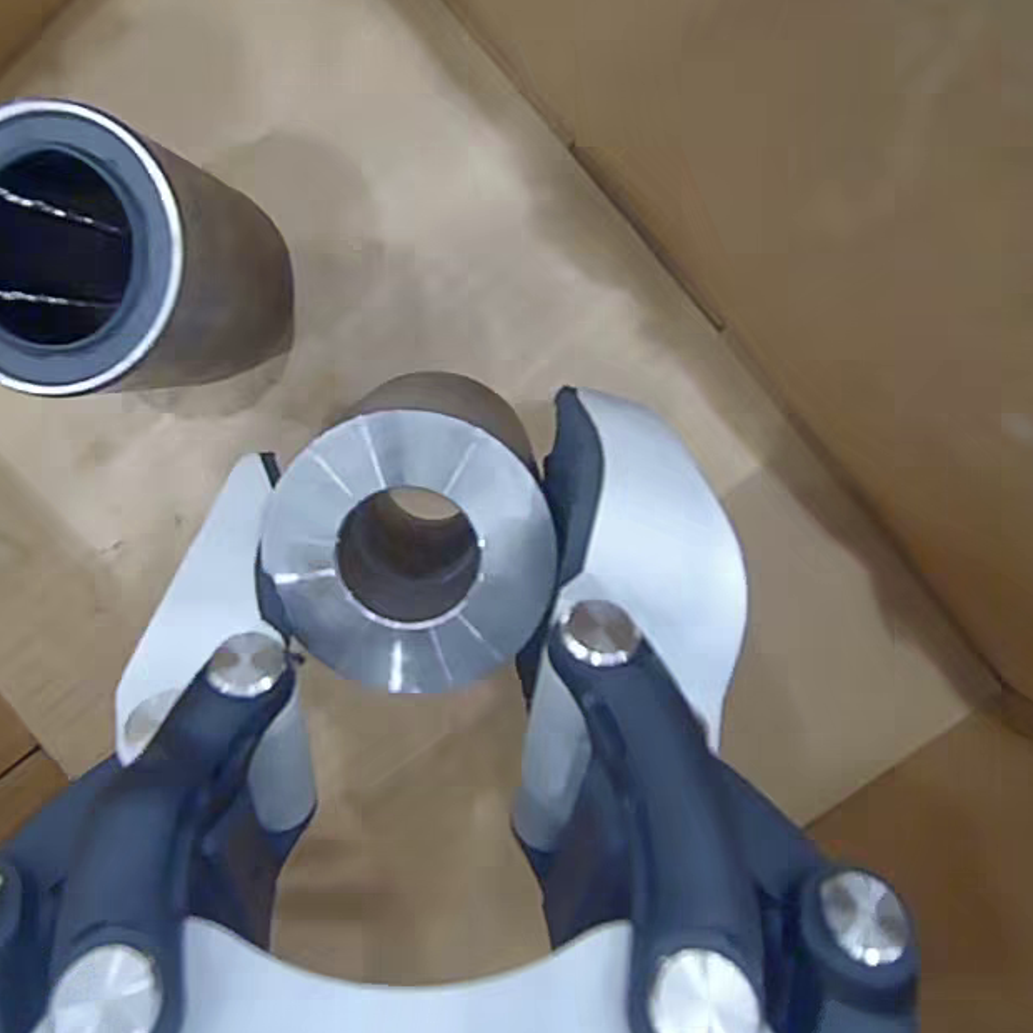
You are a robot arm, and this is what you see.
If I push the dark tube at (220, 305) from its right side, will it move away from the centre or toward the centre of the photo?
away from the centre

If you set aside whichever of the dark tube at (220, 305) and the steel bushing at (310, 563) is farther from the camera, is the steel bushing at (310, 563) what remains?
yes

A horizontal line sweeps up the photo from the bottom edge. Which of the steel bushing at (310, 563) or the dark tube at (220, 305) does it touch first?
the steel bushing

